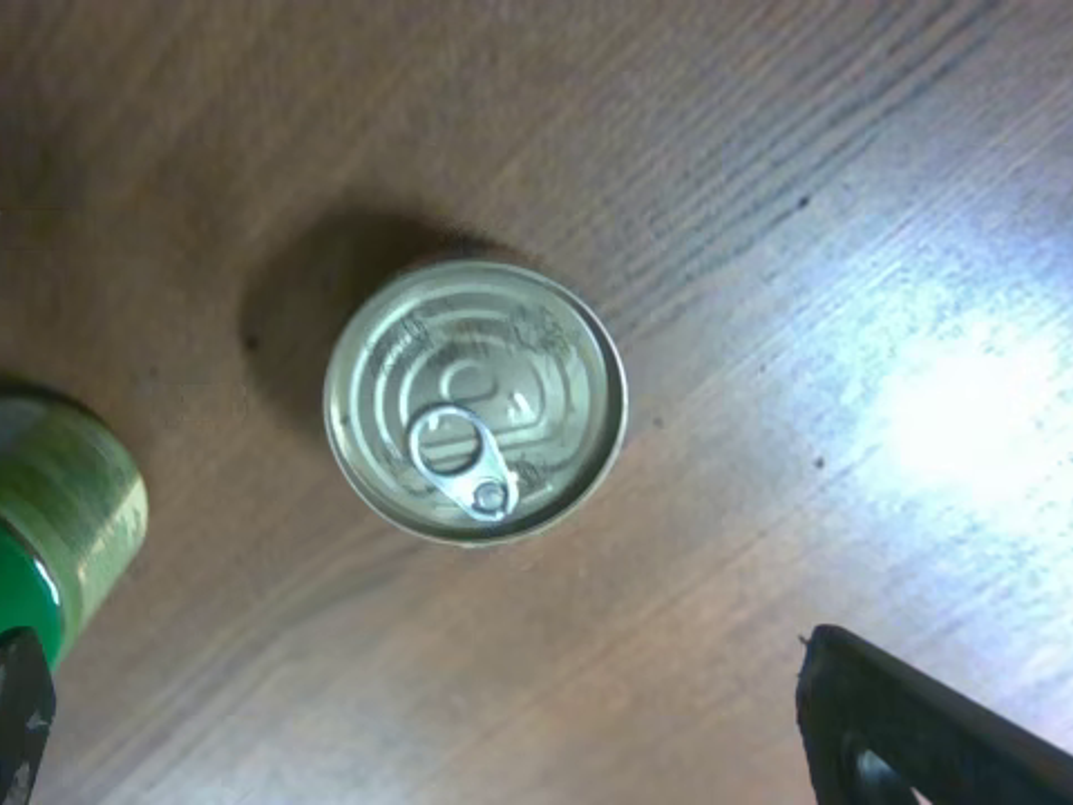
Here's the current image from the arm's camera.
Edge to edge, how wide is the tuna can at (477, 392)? It measures about 7.5 centimeters.
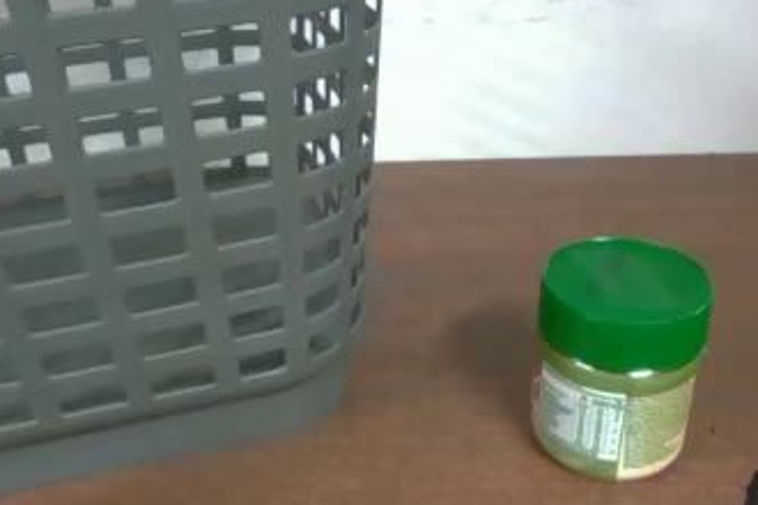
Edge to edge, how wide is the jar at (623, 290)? It measures about 5.9 centimeters.
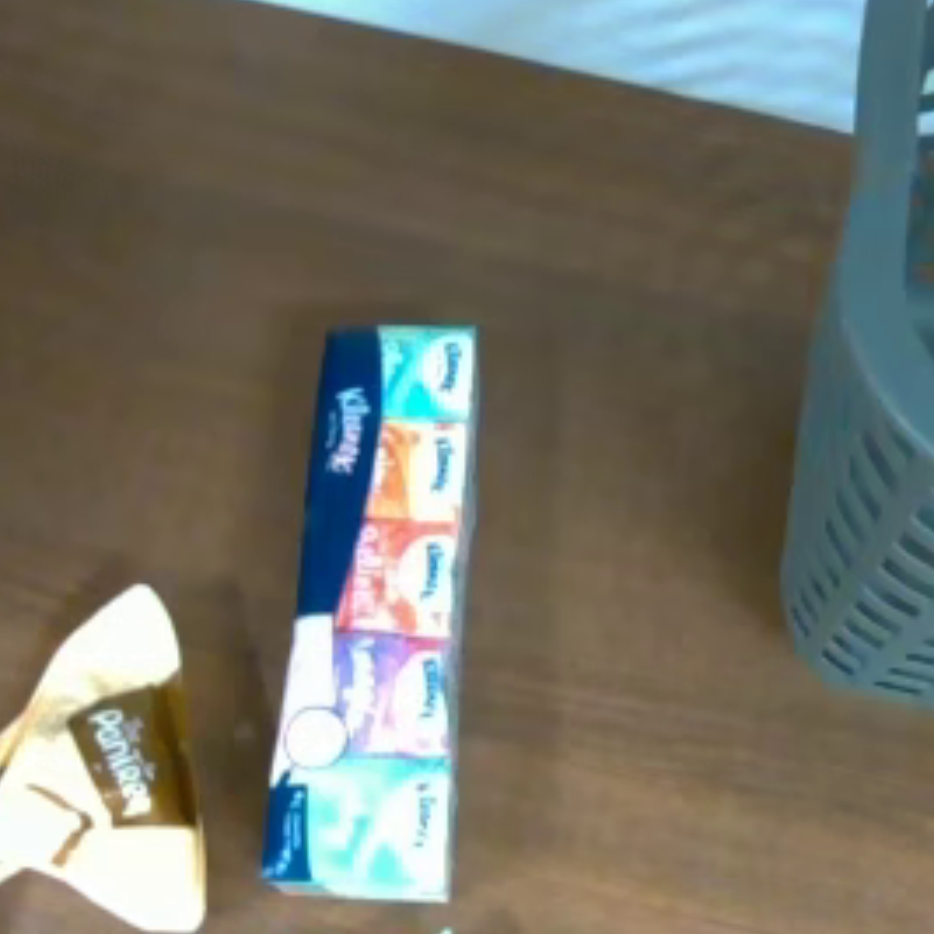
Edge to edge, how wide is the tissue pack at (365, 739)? It measures about 6.9 centimeters.
